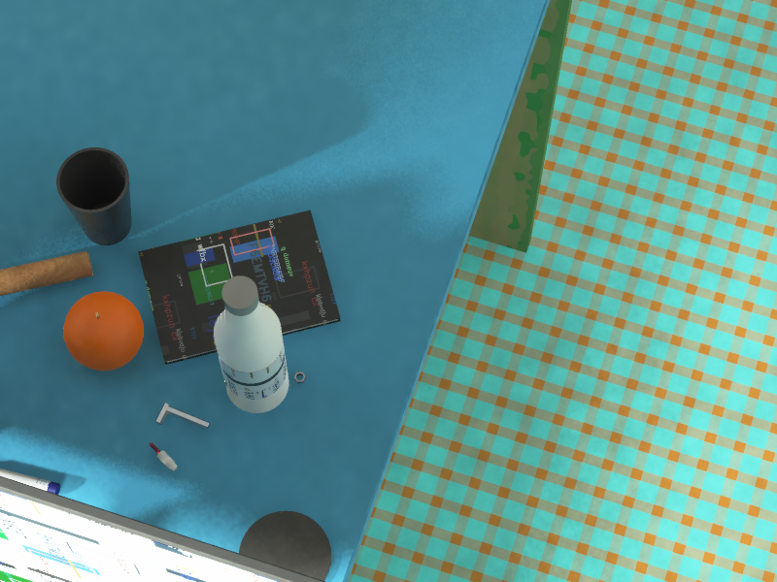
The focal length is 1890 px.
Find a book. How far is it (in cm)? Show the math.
Location: (224, 255)
Edge pixels: (152, 308), (325, 265)
Apparent size = √((325 - 152)² + (308 - 265)²) = 178 px
Actual size ≈ 17.3 cm
Depth = focal length · actual size / apparent size = 1890 · 17.3 / 178 = 183.7 cm
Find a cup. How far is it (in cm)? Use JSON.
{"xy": [95, 190], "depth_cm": 184.2}
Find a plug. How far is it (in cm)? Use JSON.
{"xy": [164, 458], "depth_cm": 176.1}
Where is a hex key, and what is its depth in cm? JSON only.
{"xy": [180, 415], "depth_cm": 177.8}
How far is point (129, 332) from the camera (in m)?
1.76
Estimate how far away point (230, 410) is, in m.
1.79
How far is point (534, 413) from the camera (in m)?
2.69
